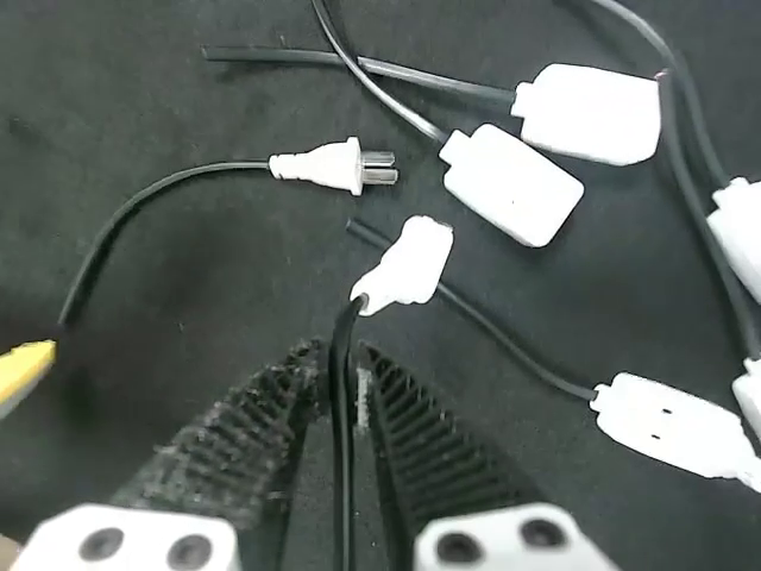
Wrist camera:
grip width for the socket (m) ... 0.033
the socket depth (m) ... 0.219
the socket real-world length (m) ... 0.056
